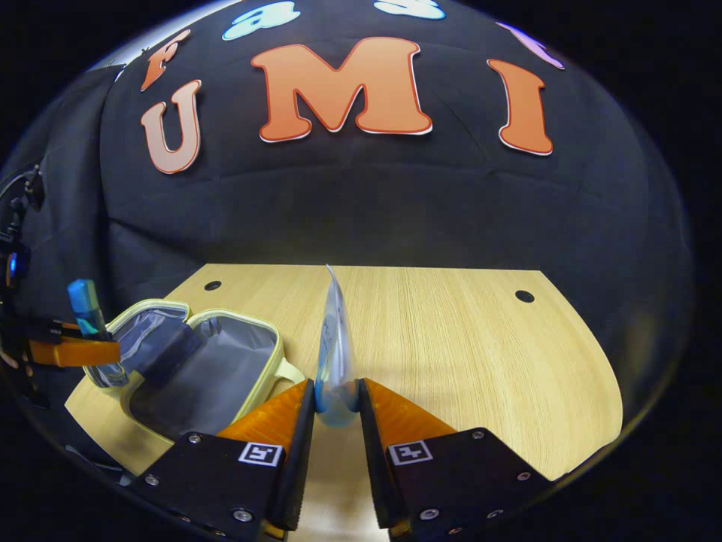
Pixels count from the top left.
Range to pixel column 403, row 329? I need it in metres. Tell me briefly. About 0.469 meters.
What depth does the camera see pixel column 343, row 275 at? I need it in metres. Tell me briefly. Roughly 0.658 meters from the viewpoint.
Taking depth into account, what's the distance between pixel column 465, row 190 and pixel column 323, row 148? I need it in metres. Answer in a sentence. That's roughly 0.338 meters.
